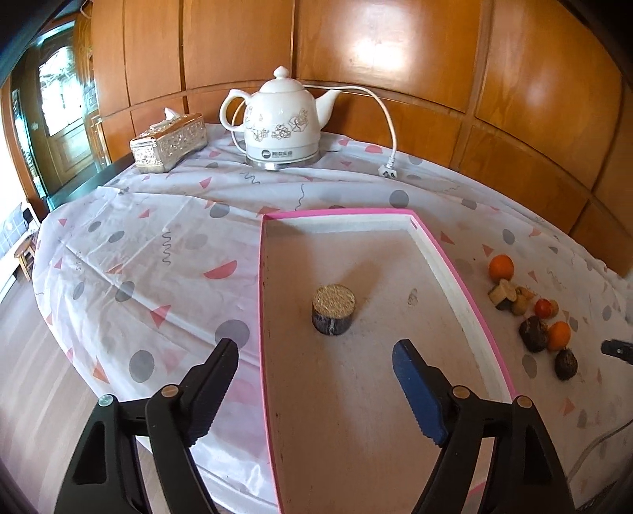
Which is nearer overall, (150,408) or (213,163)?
(150,408)

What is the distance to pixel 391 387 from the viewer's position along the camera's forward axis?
6.66 inches

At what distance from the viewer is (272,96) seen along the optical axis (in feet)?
1.094

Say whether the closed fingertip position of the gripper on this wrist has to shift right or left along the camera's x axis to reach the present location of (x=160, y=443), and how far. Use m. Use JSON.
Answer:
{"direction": "left", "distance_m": 0.042}

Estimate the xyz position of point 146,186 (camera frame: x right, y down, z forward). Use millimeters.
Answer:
(-345, -183, 388)

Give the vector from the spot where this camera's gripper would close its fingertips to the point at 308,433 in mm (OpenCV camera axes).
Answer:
(-4, 76, 14)

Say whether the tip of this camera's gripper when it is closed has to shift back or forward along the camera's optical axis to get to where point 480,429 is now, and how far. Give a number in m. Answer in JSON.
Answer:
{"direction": "back", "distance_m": 0.082}

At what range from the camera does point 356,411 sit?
0.515 feet

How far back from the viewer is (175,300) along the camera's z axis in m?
0.215

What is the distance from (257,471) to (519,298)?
326mm

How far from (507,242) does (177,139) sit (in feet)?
2.306

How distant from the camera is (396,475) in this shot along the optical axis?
121mm

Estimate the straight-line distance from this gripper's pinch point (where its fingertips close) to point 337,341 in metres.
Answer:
0.071

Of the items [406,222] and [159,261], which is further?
[406,222]

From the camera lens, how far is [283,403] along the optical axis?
15.9cm

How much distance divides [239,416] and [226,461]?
4.0 cm

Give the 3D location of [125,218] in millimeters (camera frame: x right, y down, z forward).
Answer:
(-328, -99, 320)

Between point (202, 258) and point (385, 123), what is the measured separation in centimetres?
44.4

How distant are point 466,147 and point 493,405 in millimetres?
522

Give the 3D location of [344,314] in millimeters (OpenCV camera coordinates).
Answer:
(22, 30, 181)

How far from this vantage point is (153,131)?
381mm

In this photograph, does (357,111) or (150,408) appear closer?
(150,408)

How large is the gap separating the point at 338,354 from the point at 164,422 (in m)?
0.151

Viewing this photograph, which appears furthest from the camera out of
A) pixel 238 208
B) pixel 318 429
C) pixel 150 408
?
pixel 238 208

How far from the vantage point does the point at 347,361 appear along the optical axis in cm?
18.4

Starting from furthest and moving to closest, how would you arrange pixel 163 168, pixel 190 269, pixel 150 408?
pixel 163 168 → pixel 190 269 → pixel 150 408

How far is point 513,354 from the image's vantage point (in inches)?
7.45
